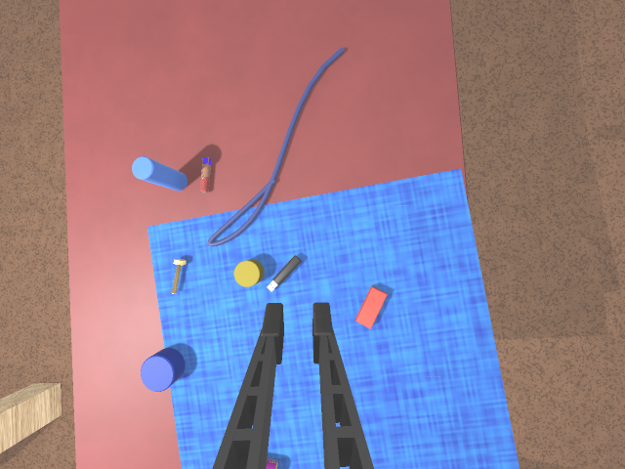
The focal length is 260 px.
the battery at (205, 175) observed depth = 33.9 cm
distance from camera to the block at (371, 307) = 31.3 cm
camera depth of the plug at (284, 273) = 32.5 cm
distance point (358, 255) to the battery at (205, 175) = 22.0 cm
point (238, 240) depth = 34.3 cm
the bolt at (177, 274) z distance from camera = 34.0 cm
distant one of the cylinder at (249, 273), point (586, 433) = Point (586, 433)
